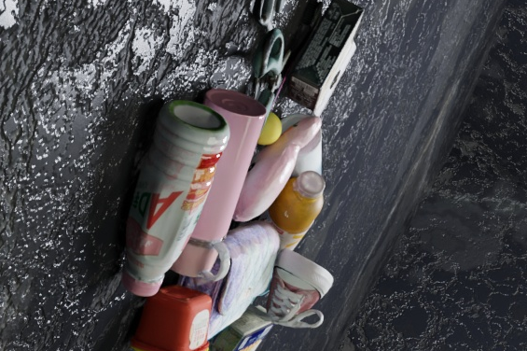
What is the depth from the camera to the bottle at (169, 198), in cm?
82.0
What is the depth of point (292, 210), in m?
1.172
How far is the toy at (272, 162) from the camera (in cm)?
106.8
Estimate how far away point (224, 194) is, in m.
0.865
